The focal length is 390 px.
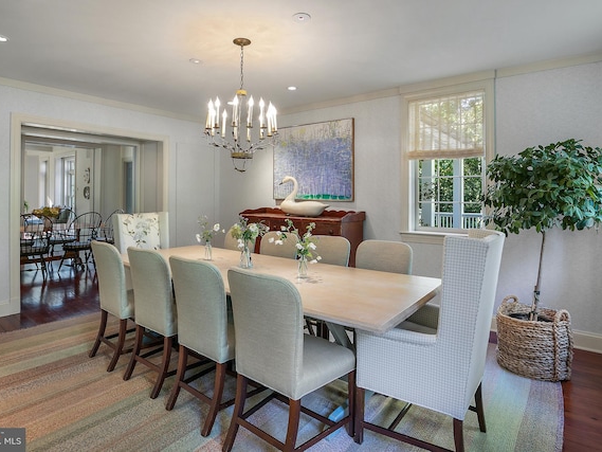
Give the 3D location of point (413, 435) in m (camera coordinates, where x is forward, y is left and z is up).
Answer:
(2.08, -0.60, -1.12)

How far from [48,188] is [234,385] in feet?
30.5

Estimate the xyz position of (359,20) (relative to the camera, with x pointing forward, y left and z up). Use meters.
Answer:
(2.63, -0.39, 1.39)

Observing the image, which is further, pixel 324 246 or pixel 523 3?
pixel 324 246

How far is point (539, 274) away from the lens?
120 inches

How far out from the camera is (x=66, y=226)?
693 centimetres

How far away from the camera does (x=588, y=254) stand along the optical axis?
10.9 ft

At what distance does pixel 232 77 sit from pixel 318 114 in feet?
4.63

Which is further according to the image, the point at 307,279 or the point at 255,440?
the point at 307,279

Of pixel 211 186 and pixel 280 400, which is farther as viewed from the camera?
pixel 211 186

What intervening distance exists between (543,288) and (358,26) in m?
2.75

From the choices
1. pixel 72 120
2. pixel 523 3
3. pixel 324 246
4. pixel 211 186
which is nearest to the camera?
pixel 523 3

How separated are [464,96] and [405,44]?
46.0 inches

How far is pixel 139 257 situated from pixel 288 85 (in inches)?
101

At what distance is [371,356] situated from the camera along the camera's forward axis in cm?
190

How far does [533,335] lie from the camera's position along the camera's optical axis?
2.80 meters

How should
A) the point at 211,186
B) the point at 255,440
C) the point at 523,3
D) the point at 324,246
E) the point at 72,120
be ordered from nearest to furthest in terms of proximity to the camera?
1. the point at 255,440
2. the point at 523,3
3. the point at 324,246
4. the point at 72,120
5. the point at 211,186

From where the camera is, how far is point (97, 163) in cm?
792

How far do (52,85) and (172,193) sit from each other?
78.4 inches

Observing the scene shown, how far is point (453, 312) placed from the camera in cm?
170

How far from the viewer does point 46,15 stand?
100 inches

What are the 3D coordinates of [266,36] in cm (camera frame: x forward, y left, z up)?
(287, 26, 141)

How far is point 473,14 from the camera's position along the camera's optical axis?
8.39ft
